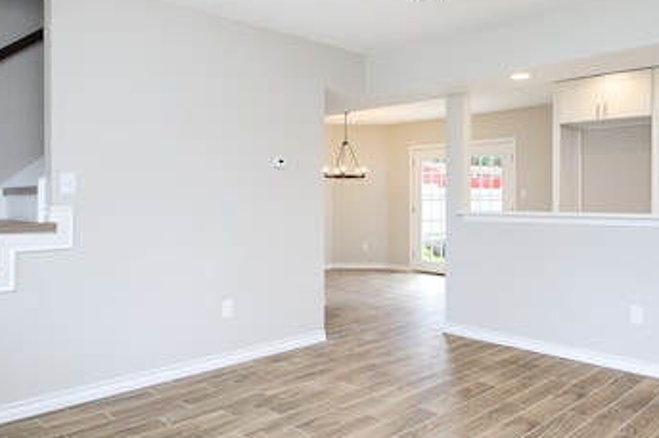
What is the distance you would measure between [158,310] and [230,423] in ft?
3.40

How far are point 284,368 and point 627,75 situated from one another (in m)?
3.92

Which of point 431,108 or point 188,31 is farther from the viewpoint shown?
point 431,108

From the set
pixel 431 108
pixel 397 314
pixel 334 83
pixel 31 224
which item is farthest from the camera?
pixel 431 108

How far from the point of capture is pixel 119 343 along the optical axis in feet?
11.1

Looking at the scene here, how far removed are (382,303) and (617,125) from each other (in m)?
3.19

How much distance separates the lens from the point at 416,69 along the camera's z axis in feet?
14.3

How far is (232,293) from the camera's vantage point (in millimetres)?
3899

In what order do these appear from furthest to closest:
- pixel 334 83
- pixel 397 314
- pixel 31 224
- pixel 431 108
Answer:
pixel 431 108, pixel 397 314, pixel 334 83, pixel 31 224

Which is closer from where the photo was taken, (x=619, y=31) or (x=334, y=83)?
(x=619, y=31)

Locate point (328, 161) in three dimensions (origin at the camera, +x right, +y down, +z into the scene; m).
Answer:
(0.03, -0.99, 9.02)

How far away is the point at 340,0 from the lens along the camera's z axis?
338 centimetres

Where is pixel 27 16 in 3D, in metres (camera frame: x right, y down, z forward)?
(-2.14, -1.46, 3.94)

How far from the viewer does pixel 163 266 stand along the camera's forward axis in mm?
3568

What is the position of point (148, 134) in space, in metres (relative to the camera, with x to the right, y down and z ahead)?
(-1.14, -0.54, 3.46)

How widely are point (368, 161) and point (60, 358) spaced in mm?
6523

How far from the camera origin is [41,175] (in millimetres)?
4076

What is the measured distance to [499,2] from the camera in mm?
3350

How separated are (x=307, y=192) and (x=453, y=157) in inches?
54.5

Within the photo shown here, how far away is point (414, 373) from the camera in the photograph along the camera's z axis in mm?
3525

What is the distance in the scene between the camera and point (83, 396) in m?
3.22

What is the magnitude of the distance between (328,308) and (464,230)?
6.46ft

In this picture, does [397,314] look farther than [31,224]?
Yes
